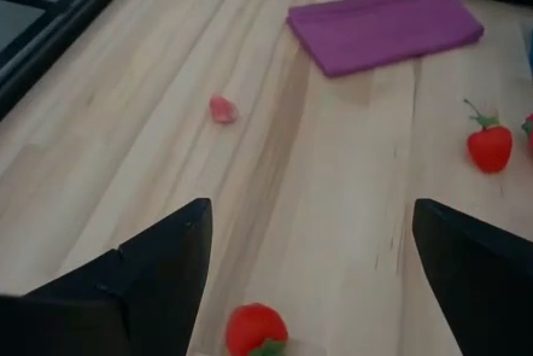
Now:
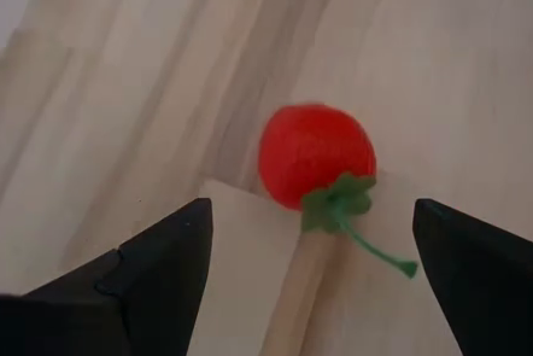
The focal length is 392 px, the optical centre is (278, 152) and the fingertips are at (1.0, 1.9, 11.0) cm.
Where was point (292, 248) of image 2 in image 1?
out of view
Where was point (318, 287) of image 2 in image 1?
out of view
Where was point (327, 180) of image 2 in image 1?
[259, 343]
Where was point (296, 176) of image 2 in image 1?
[244, 343]
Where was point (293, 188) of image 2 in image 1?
[243, 350]
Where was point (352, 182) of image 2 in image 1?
[272, 344]
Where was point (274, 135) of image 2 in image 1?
[234, 321]
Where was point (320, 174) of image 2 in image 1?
[256, 340]
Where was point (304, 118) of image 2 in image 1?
[249, 312]
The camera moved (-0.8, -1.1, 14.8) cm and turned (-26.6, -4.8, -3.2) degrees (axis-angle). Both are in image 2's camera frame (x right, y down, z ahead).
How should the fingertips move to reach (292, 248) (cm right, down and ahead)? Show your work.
Match in image 1: out of view, so can't triangulate
Depth: about 14.9 cm
Right of the camera = (x - centre x) * depth / focal length = (292 - 278) * 14.9 / 392 = 0.5 cm
Down from the camera = (y - centre y) * depth / focal length = (248 - 152) * 14.9 / 392 = 3.6 cm
Offset = (right, down, depth) - fingertips = (0.5, 3.6, 14.9) - (1.0, 1.9, 11.0) = (-0.5, 1.7, 3.9) cm
Between the fingers? no
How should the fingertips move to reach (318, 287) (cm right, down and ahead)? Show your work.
Match in image 1: out of view, so can't triangulate
Depth: about 14.7 cm
Right of the camera = (x - centre x) * depth / focal length = (318 - 278) * 14.7 / 392 = 1.5 cm
Down from the camera = (y - centre y) * depth / focal length = (287 - 152) * 14.7 / 392 = 5.1 cm
Offset = (right, down, depth) - fingertips = (1.5, 5.1, 14.7) - (1.0, 1.9, 11.0) = (0.5, 3.2, 3.7) cm
Between the fingers? no
